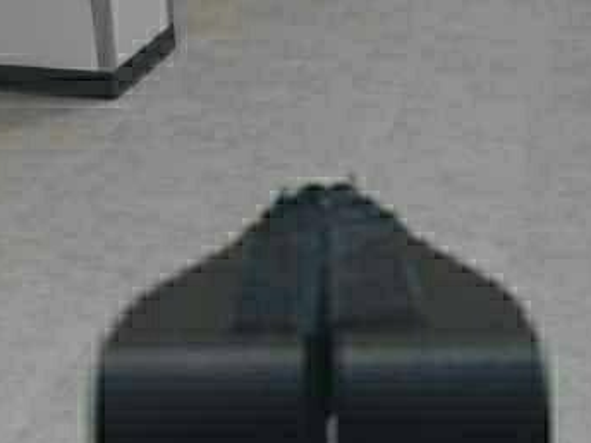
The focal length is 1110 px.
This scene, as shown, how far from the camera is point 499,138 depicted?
2.756 meters

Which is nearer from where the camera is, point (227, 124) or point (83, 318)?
point (83, 318)

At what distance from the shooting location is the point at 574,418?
5.781 ft

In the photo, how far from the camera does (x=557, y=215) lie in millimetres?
2375

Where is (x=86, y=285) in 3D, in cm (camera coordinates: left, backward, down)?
(40.0, -218.9, 12.3)

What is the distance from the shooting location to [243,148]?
9.015 ft

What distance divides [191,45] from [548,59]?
1090 mm

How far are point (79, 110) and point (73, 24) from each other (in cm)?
23.4

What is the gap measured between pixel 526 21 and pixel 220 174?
1453mm

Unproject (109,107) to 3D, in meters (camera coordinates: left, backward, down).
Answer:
(0.499, -3.025, -0.308)

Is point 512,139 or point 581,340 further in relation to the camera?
point 512,139

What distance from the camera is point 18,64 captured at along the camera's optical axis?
10.194 feet

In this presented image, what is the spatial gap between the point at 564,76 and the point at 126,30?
123.5cm

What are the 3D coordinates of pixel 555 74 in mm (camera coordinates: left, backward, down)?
(-742, -3140, -420)

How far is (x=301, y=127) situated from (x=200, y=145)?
0.265m

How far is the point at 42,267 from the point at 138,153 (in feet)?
1.802

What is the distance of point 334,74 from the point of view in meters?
3.190

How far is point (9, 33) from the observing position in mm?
3076

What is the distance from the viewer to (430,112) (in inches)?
114.46

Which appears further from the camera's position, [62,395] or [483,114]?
[483,114]

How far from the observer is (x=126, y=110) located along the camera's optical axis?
299.1 cm
